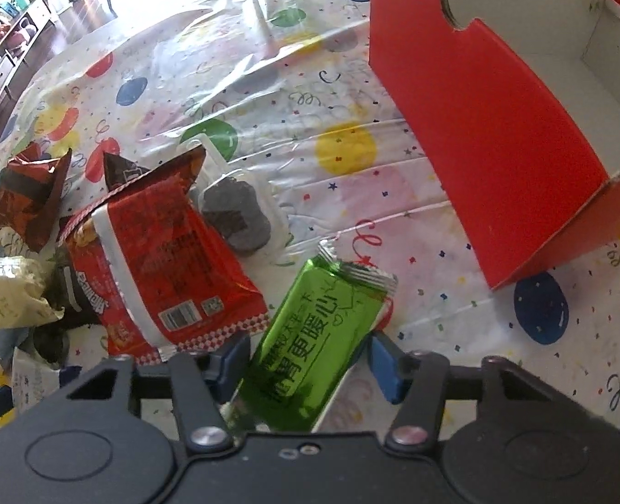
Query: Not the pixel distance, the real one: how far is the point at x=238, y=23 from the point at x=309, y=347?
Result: About 34.9 cm
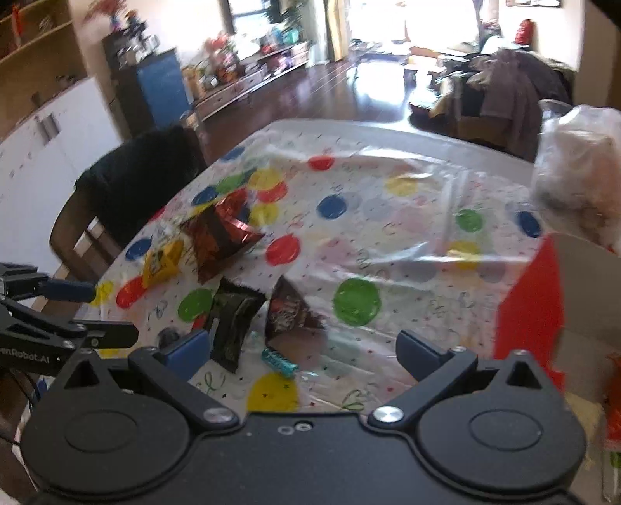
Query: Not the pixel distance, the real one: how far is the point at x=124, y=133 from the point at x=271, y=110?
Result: About 146.5 cm
